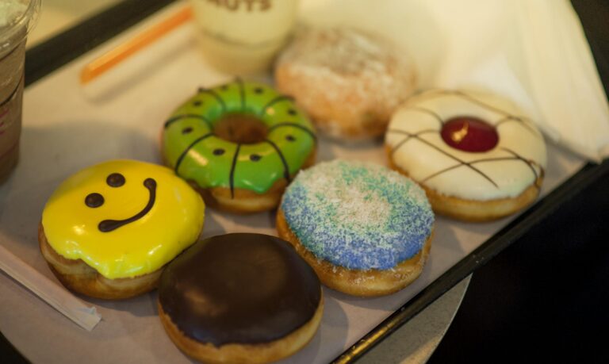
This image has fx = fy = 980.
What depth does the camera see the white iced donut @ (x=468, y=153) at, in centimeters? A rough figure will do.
55 cm

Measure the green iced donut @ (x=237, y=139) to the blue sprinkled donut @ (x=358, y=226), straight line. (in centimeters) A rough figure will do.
12 cm

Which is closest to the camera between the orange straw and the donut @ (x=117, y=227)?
The donut

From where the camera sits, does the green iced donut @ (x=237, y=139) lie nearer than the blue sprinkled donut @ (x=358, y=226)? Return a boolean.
False

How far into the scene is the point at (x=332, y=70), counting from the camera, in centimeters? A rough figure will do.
60 cm

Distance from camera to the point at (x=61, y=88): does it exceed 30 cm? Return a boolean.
True

